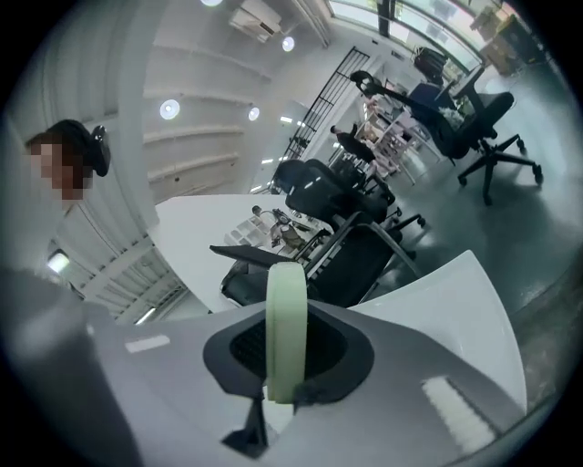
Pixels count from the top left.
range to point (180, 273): 133.8 cm
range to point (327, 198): 88.1 cm
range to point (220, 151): 550.4 cm
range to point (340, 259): 79.2 cm
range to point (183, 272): 136.3 cm
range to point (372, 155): 226.5 cm
